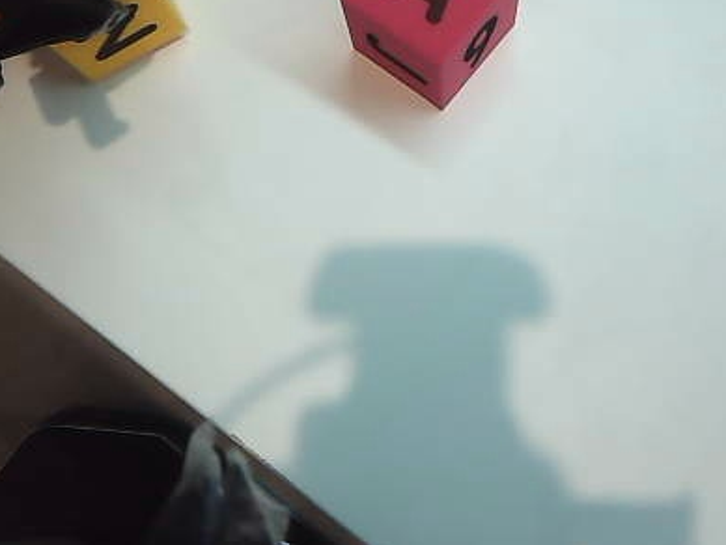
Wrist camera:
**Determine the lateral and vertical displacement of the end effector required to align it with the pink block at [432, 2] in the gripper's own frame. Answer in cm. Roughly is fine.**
5 cm to the right; 4 cm down

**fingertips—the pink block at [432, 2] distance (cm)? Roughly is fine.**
25 cm

